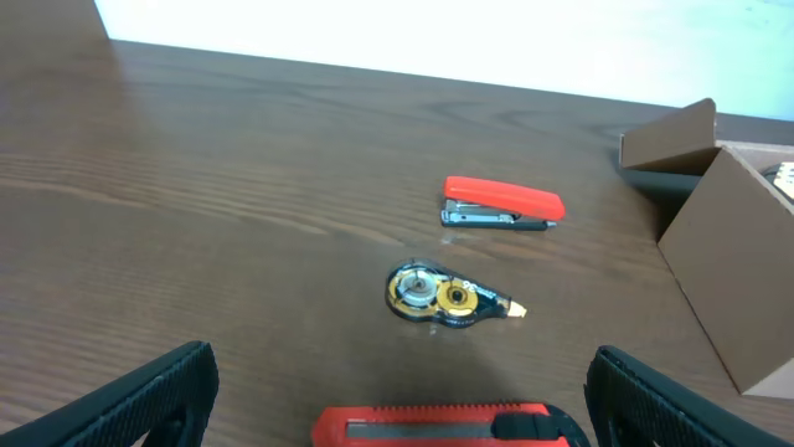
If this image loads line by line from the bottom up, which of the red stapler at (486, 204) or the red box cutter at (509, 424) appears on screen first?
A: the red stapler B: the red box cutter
B

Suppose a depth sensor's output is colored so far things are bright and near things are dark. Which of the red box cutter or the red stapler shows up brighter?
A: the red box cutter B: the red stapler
B

